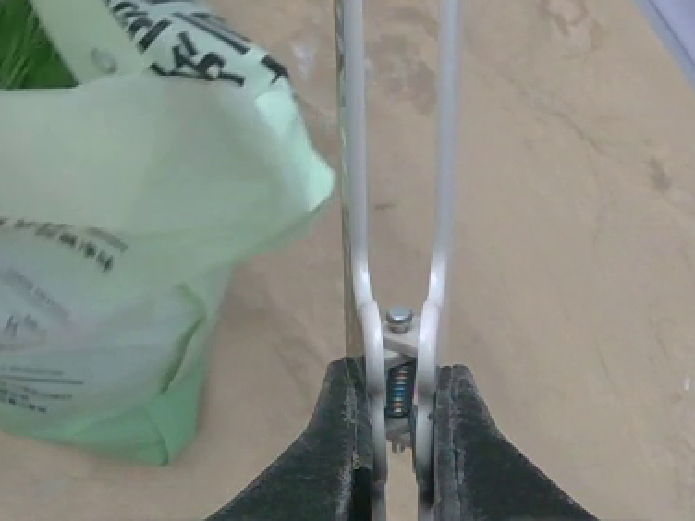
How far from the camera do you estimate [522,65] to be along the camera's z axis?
0.50 m

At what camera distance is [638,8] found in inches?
21.53

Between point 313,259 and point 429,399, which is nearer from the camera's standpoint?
point 429,399

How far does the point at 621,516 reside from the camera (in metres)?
0.43

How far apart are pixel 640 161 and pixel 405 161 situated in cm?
16.2

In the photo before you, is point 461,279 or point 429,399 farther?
point 461,279

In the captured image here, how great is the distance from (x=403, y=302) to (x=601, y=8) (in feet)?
0.86

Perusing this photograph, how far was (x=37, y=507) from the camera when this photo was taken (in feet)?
1.18

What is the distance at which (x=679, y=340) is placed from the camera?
0.47 meters

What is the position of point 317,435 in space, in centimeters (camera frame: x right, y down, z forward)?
(-0.4, 2.3, 10.6)

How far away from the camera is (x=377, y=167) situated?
0.46m

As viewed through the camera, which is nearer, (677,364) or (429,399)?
(429,399)

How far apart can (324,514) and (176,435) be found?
0.29 meters

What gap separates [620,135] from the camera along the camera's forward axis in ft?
1.67

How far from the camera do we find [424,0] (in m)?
0.50

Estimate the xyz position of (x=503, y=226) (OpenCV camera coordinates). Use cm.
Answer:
(9.2, -2.0, 46.5)

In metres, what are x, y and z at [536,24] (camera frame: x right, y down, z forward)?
(0.123, -0.152, 0.517)

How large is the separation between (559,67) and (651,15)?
9.5 cm

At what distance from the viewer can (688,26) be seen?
1.808 ft

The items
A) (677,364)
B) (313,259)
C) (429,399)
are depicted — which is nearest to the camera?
(429,399)

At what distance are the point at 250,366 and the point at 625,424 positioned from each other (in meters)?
0.22

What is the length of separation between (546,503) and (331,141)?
15.11 inches

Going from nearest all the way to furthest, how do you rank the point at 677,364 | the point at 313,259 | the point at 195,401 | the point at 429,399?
1. the point at 429,399
2. the point at 195,401
3. the point at 313,259
4. the point at 677,364
